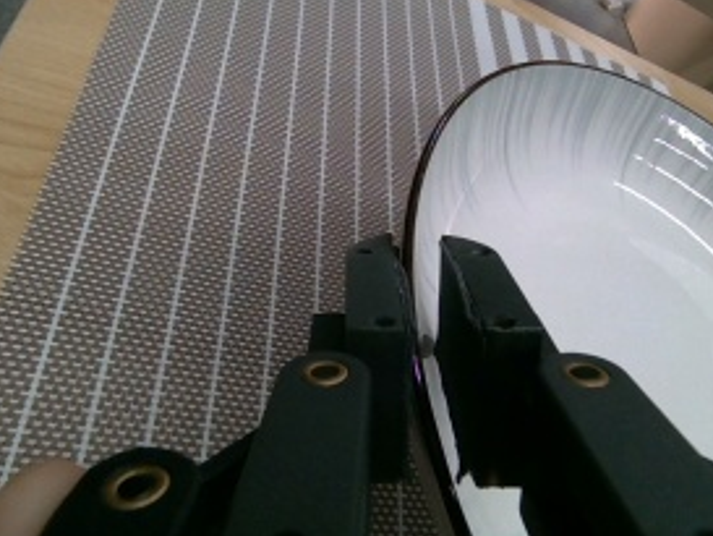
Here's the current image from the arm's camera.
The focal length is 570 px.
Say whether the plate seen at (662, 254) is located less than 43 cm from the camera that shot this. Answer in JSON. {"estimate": true}
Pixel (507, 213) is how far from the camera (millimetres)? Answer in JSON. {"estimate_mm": 168}
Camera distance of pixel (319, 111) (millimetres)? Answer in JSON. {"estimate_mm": 203}
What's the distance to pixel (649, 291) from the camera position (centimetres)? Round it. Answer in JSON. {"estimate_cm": 18}
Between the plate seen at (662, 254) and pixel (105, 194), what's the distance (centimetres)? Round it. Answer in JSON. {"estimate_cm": 17}
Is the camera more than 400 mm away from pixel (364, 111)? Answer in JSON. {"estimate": false}
